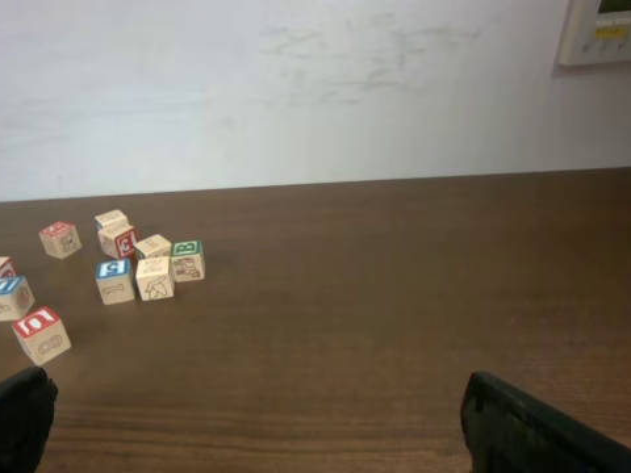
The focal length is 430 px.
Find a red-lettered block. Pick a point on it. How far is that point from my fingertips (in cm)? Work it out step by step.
Where the fingertips would meet: at (254, 391), depth ≈ 9.5 cm
Red-lettered block: at (41, 333), depth ≈ 34.0 cm
Ahead = object depth − fingertip depth = 34.0 − 9.5 = 24.5 cm
Right of the fingertips ≈ -17.1 cm
Down from the fingertips ≈ 4.4 cm
Distance = √(ahead² + right² + down²) = √(24.5² + (-17.1)² + 4.4²) = 30.2 cm
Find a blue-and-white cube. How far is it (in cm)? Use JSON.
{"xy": [5, 296], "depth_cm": 38.7}
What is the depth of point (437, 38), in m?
0.514
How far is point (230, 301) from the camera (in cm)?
39.8
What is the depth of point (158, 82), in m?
0.563
